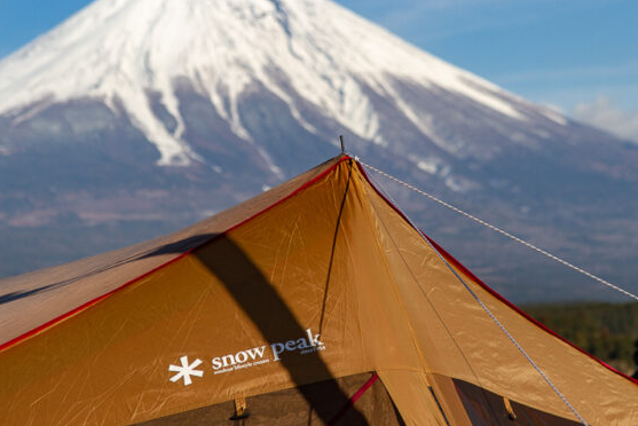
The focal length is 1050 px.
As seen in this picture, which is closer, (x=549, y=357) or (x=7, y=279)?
(x=549, y=357)

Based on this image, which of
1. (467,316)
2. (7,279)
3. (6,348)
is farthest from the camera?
(7,279)

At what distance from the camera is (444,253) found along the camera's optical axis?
679 cm

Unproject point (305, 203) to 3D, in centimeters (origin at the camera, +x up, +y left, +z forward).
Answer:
(6, 8, 642)

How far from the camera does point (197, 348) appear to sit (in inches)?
239

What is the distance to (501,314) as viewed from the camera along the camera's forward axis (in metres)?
6.91

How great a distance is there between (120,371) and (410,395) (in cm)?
168

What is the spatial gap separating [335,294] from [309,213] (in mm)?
519

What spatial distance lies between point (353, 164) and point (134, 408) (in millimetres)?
1965

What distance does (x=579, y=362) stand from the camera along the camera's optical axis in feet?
22.9

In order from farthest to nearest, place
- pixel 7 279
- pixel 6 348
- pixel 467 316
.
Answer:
pixel 7 279, pixel 467 316, pixel 6 348

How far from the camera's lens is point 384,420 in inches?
241

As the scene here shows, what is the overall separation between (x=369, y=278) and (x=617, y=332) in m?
28.3

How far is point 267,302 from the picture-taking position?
6.26 m

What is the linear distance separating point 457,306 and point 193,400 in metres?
1.82

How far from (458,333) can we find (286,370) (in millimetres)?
1187

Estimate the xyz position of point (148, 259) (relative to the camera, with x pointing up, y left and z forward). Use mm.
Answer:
(-293, 1078, 6648)

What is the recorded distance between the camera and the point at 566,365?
22.7 feet

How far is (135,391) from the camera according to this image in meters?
5.91

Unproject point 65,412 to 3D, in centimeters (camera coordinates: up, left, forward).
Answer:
(-109, 138, 576)

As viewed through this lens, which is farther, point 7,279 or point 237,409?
point 7,279

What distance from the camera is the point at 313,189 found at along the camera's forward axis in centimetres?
643
